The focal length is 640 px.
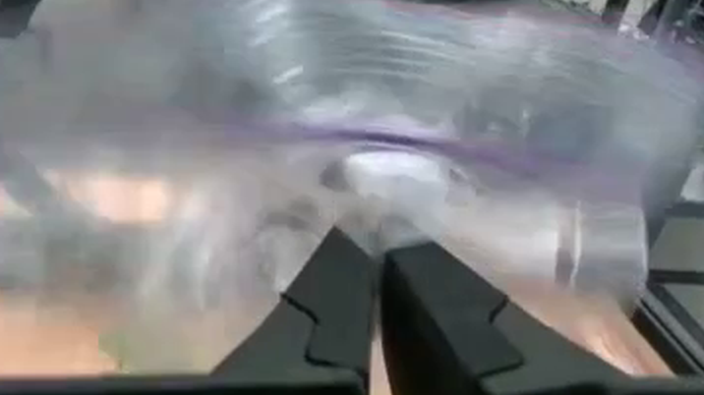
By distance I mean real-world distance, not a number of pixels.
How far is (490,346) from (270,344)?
2.2 centimetres

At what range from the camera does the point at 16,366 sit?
457mm

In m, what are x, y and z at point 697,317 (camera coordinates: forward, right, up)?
(1.972, 1.015, -0.349)

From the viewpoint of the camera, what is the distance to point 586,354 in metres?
0.068

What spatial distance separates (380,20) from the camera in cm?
11.4

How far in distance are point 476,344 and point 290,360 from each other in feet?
0.064

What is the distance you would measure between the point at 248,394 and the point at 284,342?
0.030 metres

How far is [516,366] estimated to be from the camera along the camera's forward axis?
0.210 ft

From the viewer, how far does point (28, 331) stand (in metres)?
0.485

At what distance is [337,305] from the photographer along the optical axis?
0.075 metres

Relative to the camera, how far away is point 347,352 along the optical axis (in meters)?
0.065

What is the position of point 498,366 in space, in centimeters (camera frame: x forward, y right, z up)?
(6.4, 1.4, -1.6)

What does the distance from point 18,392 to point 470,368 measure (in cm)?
4.3

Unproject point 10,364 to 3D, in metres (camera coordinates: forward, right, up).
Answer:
(0.457, -0.247, -0.120)

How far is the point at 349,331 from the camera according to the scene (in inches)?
2.74

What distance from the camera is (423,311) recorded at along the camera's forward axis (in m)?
0.078
